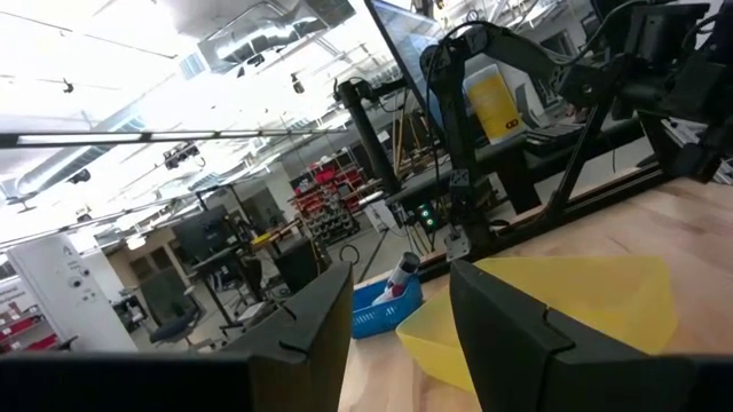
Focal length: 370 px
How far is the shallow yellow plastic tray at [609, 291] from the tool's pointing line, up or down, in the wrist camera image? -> 16.8 cm down.
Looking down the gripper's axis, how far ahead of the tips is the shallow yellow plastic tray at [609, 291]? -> 25.4 cm.
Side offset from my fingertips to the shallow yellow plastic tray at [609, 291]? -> 25.4 cm to the right.
